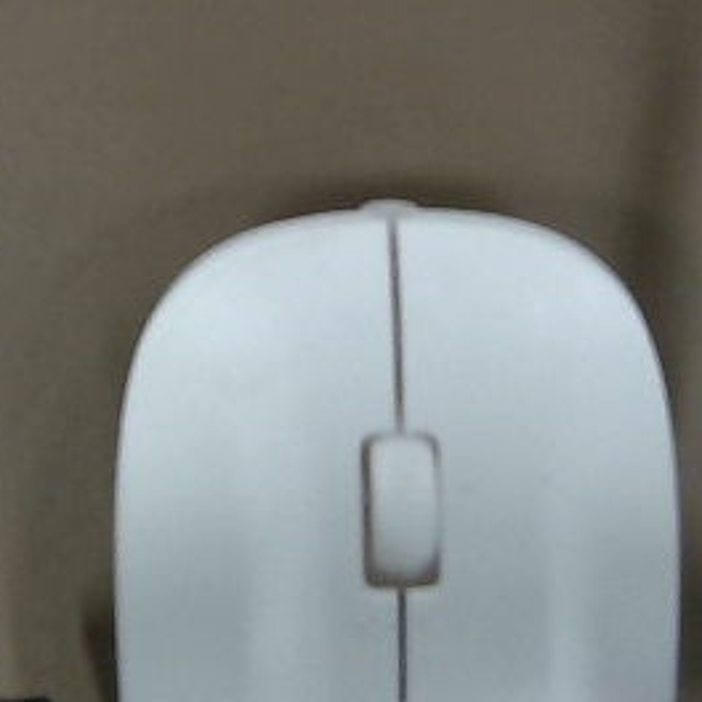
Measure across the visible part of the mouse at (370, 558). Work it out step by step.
Actual size ≈ 5.7 cm
Opposite edges: (115, 558), (676, 558)
Size in pixels = 676 − 115 = 561 px
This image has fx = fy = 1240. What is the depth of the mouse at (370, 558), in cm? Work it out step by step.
Distance = focal length × actual size ÷ size in pixels = 1240 × 5.7 ÷ 561 = 12.6 cm
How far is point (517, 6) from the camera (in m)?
0.13
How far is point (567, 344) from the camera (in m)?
0.12
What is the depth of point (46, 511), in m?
0.14
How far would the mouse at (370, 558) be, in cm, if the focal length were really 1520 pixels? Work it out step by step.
Distance = focal length × actual size ÷ size in pixels = 1520 × 5.7 ÷ 561 = 15.4 cm
